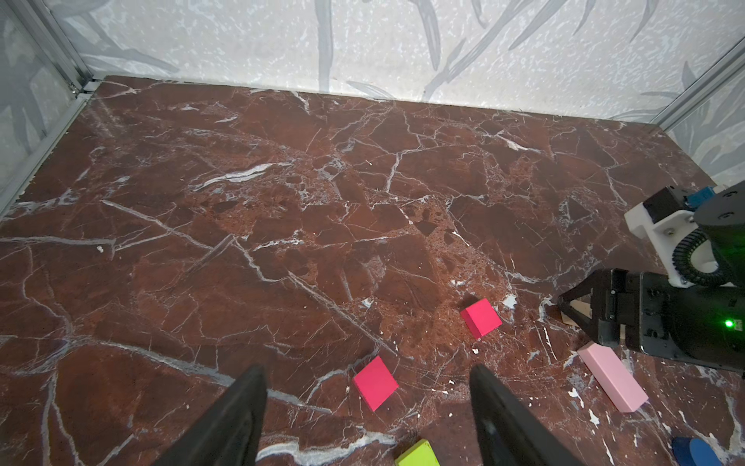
The gripper's maximum opening is 0.05m. Is the red cube at x=376, y=384 too wide to go between the fingers? Answer in JSON. -> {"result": false}
If the red cube at x=376, y=384 were picked up and set down at the pale pink bar, which way would it have moved across the image: left or right? Answer in JSON. -> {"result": "right"}
Is the pale pink bar too big across to fit between gripper fingers set to 0.05m? Answer in JSON. -> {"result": false}
